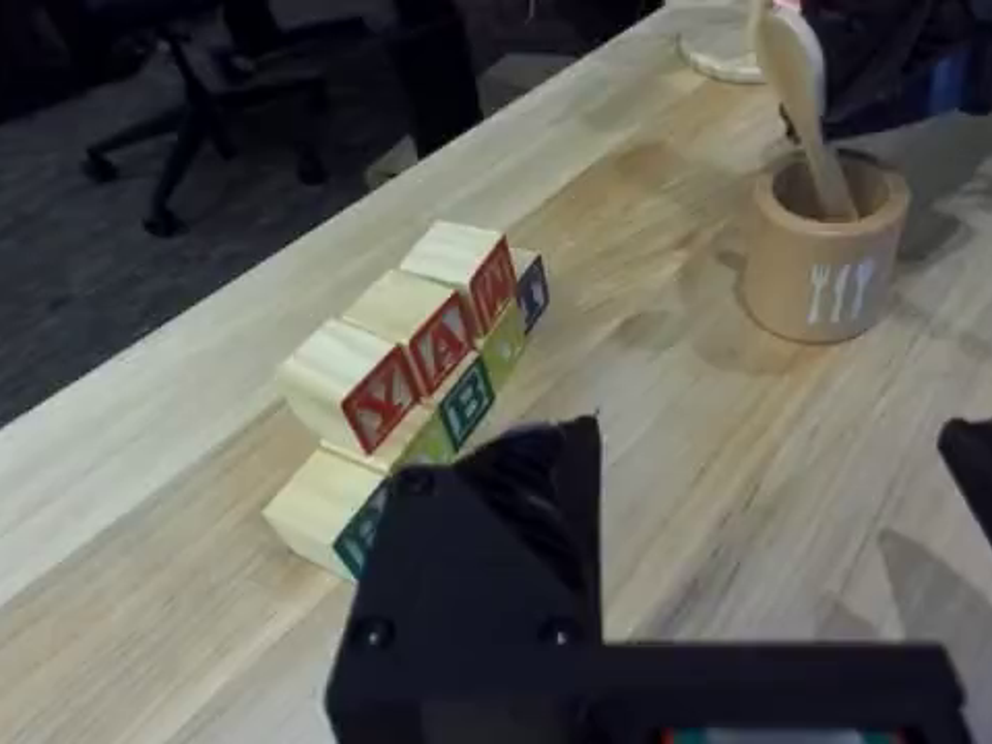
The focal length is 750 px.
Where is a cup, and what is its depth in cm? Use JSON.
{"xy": [817, 280], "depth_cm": 29.1}
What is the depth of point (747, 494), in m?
0.272
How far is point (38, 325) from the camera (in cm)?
174.6
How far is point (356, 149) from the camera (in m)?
2.147
